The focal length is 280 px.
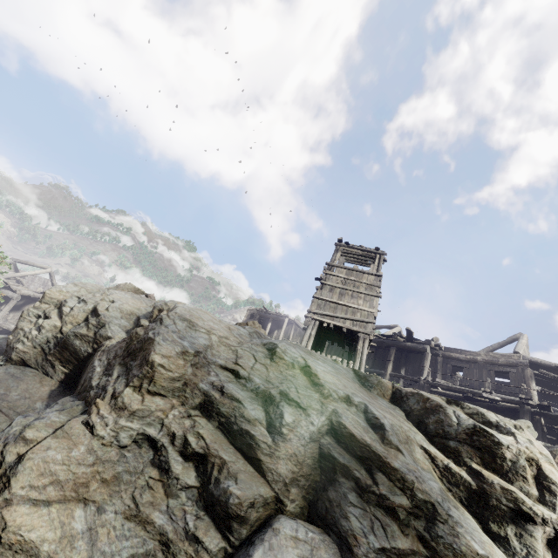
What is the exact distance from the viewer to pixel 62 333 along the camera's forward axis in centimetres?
995

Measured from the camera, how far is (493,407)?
15430mm

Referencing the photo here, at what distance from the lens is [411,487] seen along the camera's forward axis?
555 cm

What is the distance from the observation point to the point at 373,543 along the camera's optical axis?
15.7 feet

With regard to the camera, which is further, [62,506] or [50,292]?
[50,292]

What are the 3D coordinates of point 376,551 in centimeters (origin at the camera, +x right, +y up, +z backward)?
(166, -465, -476)

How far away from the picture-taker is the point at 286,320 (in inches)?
1441

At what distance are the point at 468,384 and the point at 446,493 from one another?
14.6 metres

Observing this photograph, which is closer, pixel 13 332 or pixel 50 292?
pixel 13 332

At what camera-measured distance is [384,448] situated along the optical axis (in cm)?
599

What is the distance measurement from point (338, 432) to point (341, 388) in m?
1.20

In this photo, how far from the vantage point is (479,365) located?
18.1 metres

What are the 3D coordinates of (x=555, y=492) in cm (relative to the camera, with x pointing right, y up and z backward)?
(597, -460, -602)

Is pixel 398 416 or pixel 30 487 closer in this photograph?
pixel 30 487

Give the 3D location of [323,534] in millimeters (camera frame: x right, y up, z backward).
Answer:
(796, -4613, -5047)

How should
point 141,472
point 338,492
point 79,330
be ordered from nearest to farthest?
point 141,472 < point 338,492 < point 79,330

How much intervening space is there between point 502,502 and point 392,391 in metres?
3.53

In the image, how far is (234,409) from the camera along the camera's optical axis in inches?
235

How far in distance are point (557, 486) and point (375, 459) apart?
4111 millimetres

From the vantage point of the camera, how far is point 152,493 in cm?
496

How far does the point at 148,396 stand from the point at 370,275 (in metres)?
13.9

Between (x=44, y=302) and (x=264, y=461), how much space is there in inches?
440

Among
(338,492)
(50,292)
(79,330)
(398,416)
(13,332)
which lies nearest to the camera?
(338,492)
